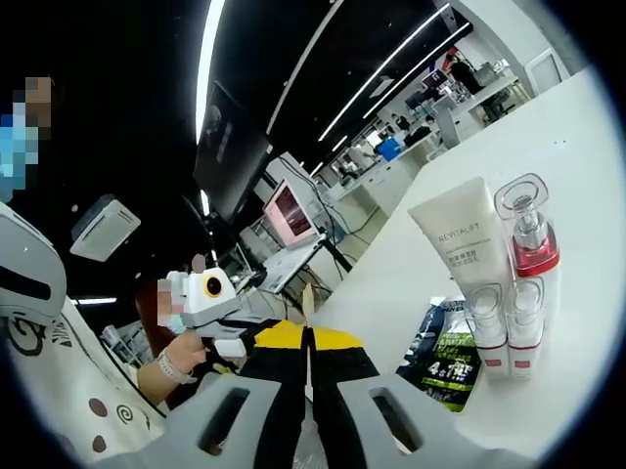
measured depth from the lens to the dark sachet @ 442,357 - 0.18 m
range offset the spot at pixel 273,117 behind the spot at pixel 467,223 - 3.14 m
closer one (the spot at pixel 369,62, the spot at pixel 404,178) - the spot at pixel 404,178
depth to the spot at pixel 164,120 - 1.66 m
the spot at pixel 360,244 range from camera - 3.15 m
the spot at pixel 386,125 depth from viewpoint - 4.90 m
